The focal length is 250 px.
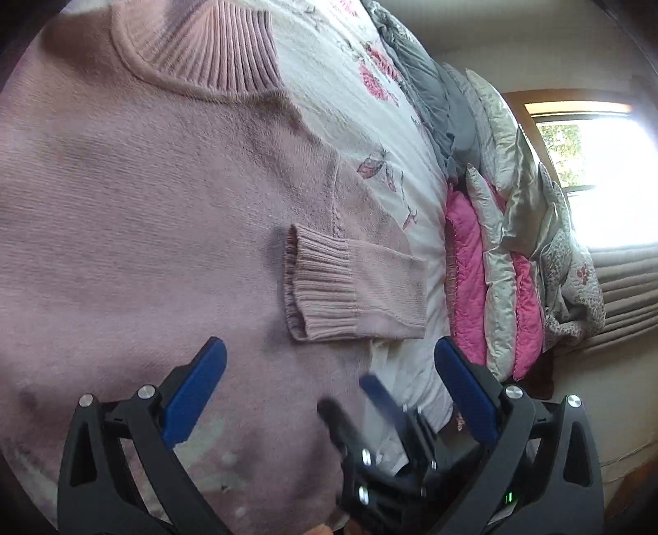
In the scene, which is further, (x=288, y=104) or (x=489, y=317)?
(x=489, y=317)

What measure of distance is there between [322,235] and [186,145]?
133 mm

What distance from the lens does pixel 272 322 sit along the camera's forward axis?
169 mm

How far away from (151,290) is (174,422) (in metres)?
0.071

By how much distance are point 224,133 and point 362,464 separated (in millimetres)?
233

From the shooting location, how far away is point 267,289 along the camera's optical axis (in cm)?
16.9

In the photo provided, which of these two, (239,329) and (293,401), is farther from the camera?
(293,401)

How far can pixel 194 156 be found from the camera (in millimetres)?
127

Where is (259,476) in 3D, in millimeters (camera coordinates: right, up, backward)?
(-52, -149, -132)

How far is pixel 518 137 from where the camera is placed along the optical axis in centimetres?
57.5

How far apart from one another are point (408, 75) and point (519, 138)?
17.03 inches

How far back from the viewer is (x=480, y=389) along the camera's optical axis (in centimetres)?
7.2

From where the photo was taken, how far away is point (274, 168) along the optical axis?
18.1 cm

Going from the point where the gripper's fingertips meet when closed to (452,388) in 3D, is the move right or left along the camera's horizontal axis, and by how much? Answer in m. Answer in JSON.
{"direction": "right", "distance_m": 0.053}

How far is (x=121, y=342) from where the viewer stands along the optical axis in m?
0.087

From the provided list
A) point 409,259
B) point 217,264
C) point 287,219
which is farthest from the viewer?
point 409,259

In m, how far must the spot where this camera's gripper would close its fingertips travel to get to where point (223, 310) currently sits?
0.065

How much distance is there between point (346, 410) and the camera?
0.217 m

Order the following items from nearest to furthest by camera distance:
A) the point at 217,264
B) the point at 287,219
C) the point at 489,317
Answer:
the point at 217,264 → the point at 287,219 → the point at 489,317

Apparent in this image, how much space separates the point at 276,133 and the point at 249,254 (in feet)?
0.339

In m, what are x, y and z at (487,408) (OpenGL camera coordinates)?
(0.053, -0.047, -0.065)

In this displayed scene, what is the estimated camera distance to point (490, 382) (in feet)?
0.240

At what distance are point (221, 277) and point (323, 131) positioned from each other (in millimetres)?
180

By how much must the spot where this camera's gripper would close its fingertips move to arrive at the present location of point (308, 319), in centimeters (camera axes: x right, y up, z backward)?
(-1.7, -0.3, -6.0)

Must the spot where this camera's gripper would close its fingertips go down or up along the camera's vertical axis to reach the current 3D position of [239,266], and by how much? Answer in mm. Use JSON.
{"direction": "up", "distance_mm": 37}

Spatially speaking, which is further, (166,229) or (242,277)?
(242,277)

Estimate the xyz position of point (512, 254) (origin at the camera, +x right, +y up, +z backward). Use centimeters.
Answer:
(56.5, 5.0, -63.9)
